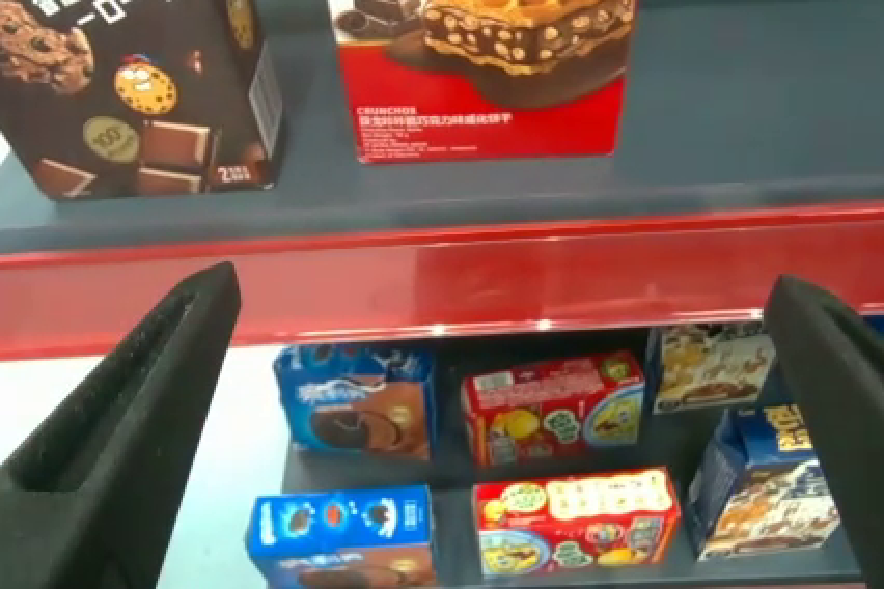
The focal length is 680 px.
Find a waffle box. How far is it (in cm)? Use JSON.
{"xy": [104, 40], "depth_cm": 18.8}
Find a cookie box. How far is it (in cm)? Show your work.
Pixel: (594, 519)
Edge pixels: (478, 532), (679, 513)
Span in the image = √((679 - 478)² + (532 - 513)²) = 202 px
True span ≈ 12.8 cm
Depth = focal length × true span / span in the image = 680 × 12.8 / 202 = 43.1 cm
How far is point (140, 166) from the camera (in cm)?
22.2
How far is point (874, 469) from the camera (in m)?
0.092
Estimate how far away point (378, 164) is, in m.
0.227
